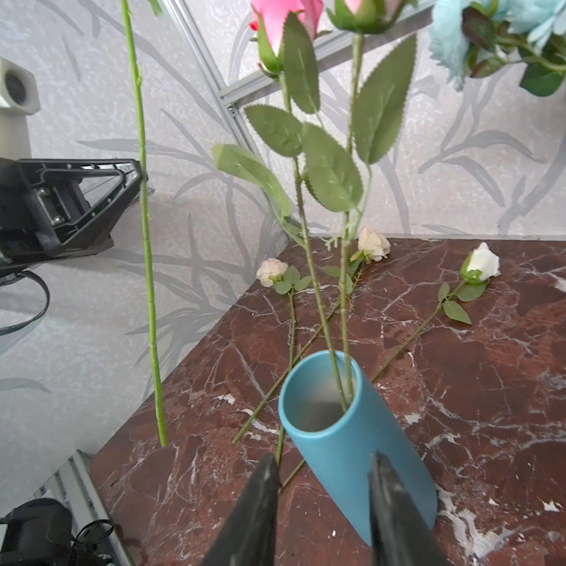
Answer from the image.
I want to know the distance between the gripper fingertips and the blue vase near (338, 439). Answer in mm. Answer: 135 mm
State the up/down offset of the blue-white rose near (543, 18) from the gripper's pointing line in the end effector's frame. Answer in mm. Answer: Up 140 mm
How far to the left or right of where the gripper is pointing is the blue-white rose near (543, 18) (mm)? Answer: Right 151 mm
From where this photo was taken, how far away is the blue-white rose near (543, 18) (mm)? Answer: 209 mm
